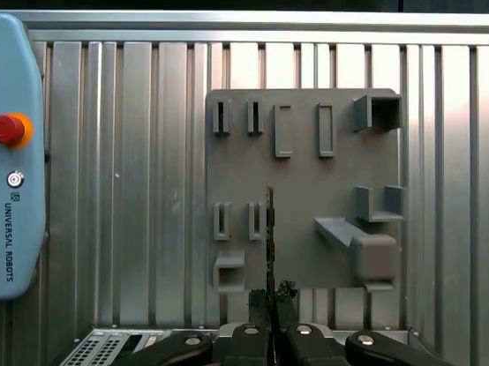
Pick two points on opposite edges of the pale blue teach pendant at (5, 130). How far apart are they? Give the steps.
True size ≈ 29.0 cm
Endpoints: (5, 14), (5, 298)
Size in pixels = 298 − 14 = 284 px
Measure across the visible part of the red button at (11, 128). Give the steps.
True size ≈ 3.4 cm
Endpoints: (11, 113), (11, 147)
Size in pixels = 147 − 113 = 34 px
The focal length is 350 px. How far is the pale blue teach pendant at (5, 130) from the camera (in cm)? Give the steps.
Distance = focal length × true size / size in pixels = 350 × 29.0 / 284 = 35.7 cm
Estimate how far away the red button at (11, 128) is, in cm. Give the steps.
Distance = focal length × true size / size in pixels = 350 × 3.4 / 34 = 35.0 cm
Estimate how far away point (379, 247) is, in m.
0.241
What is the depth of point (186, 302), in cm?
38.2
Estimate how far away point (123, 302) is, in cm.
38.3
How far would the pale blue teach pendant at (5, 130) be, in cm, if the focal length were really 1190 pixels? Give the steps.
Distance = focal length × true size / size in pixels = 1190 × 29.0 / 284 = 121.5 cm
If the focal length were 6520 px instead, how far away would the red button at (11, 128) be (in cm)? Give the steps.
Distance = focal length × true size / size in pixels = 6520 × 3.4 / 34 = 652.0 cm
